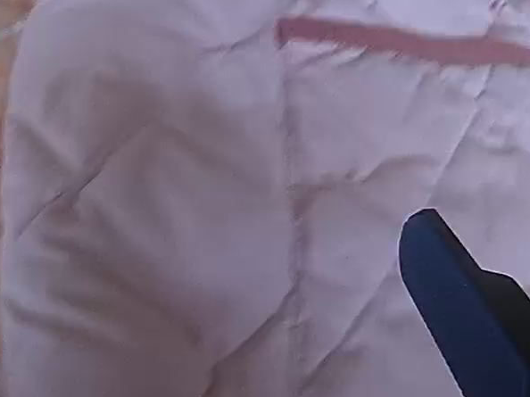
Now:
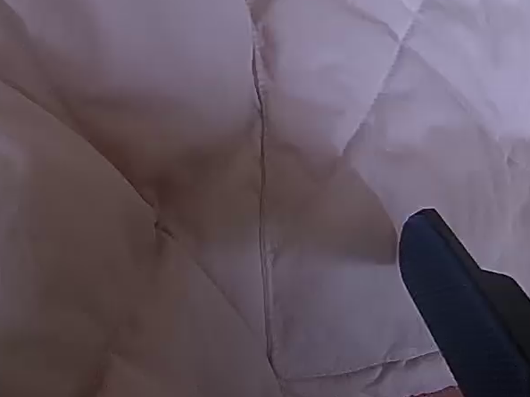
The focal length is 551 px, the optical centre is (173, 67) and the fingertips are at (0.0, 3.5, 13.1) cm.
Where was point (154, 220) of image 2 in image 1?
[210, 368]
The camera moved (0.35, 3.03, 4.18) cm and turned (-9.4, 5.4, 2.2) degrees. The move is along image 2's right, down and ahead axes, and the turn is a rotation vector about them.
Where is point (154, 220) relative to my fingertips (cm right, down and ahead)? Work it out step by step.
In image 1: (210, 368)
Lens distortion: too large to triangulate
Estimated depth ≈ 10.9 cm
Right of the camera = (x - centre x) · depth / focal length = (154 - 173) · 10.9 / 551 = -0.4 cm
Down from the camera = (y - centre y) · depth / focal length = (220 - 67) · 10.9 / 551 = 3.0 cm
From the fingertips = (right, down, depth) - fingertips = (-0.4, 3.0, 10.9) - (0.0, 3.5, 13.1) = (-0.4, -0.5, -2.2) cm
Between the fingers? yes
